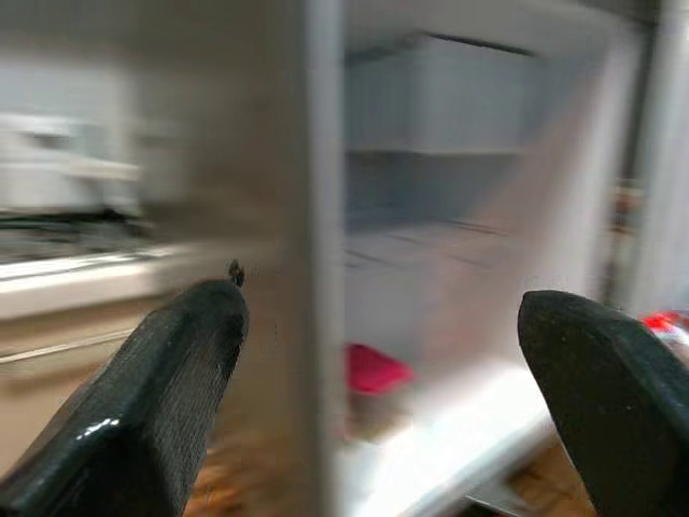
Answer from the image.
Question: Estimate how far from the lens the spot at pixel column 146, row 375 is. Say it as you would aloud.
Answer: Six centimetres

Question: For my depth test, please say which of the spot at pixel column 624, row 130 and the spot at pixel column 305, row 399 is the farther object.
Answer: The spot at pixel column 624, row 130

Question: How far back from the lens is the spot at pixel column 75, row 98? Say it as you would aloud.
Answer: Eighty-seven centimetres

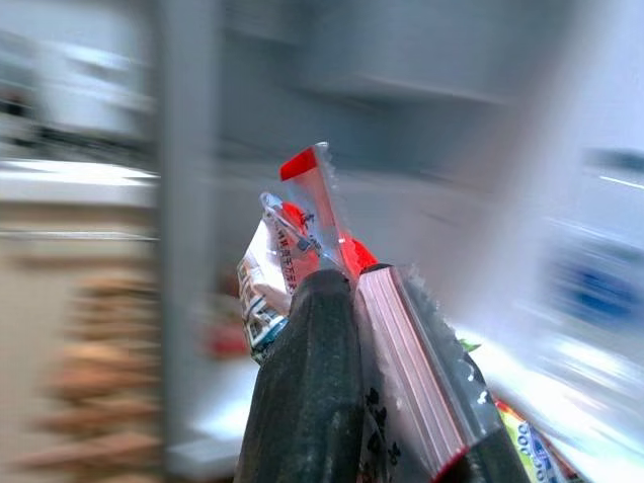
Question: Estimate how far from the lens the spot at pixel column 220, row 421 is. Say it as you would aloud.
Answer: Thirty-two centimetres

Question: For my depth test, please say which of the spot at pixel column 305, row 228 and the spot at pixel column 376, row 358 is the farther object.
Answer: The spot at pixel column 305, row 228

Question: How far back from the lens is the spot at pixel column 246, row 266? Say it as you would aloud.
Answer: Thirteen centimetres

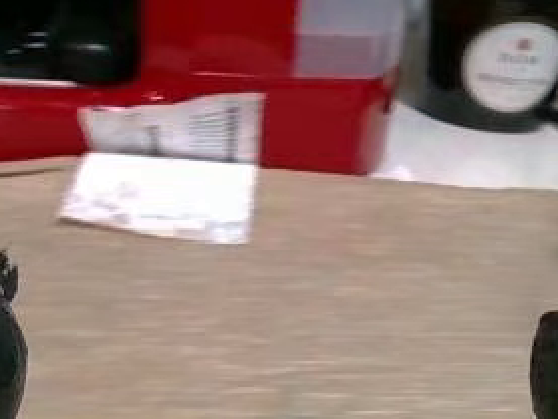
Question: Estimate how far from the lens the spot at pixel column 454, row 19 is. Say it as you would aloud.
Answer: Fifty centimetres

Question: For my depth test, please say which of the spot at pixel column 127, row 129 and the spot at pixel column 196, row 403 is the farther object.
Answer: The spot at pixel column 127, row 129

Question: How far back from the lens is the spot at pixel column 401, row 204? Say it as you would aloud.
Answer: Thirty-eight centimetres

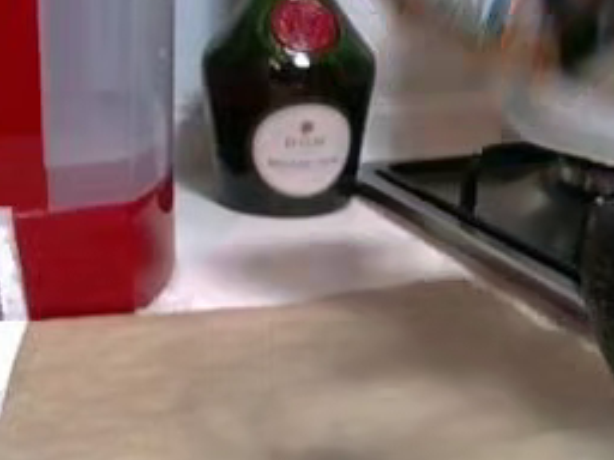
Question: Estimate how far from the lens the spot at pixel column 29, row 298 is. Say it as you would aloud.
Answer: Forty centimetres

Question: For my depth test, please say which of the spot at pixel column 497, row 255 and the spot at pixel column 128, row 255 is the farther object.
Answer: The spot at pixel column 497, row 255

Question: How far back from the lens is the spot at pixel column 557, row 154? Say it as you would aloud.
Answer: Fifty-five centimetres

